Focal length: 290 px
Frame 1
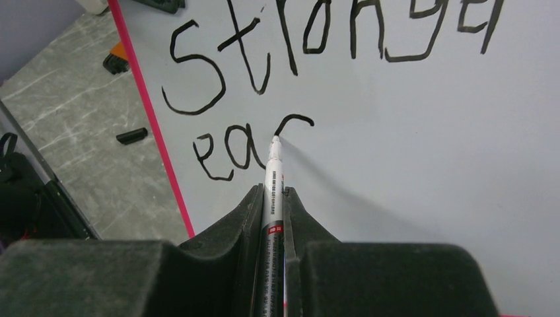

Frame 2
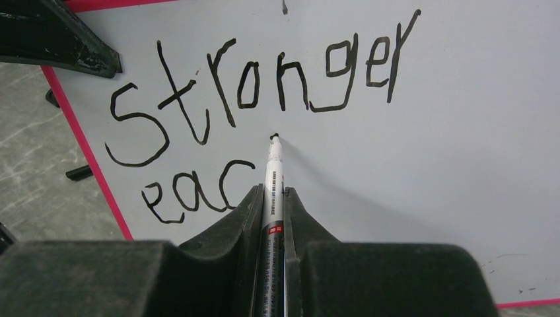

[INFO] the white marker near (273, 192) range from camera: 139 mm
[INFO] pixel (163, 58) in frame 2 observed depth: 165 mm
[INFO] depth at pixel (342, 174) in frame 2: 202 mm
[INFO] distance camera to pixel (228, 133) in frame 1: 192 mm
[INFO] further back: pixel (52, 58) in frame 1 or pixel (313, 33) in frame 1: pixel (52, 58) in frame 1
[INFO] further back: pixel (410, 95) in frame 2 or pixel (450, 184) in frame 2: pixel (450, 184) in frame 2
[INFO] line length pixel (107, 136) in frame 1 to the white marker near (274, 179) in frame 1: 370 mm
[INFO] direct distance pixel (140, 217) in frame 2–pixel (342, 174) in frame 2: 155 mm
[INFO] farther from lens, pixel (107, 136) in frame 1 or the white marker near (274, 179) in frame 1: pixel (107, 136) in frame 1
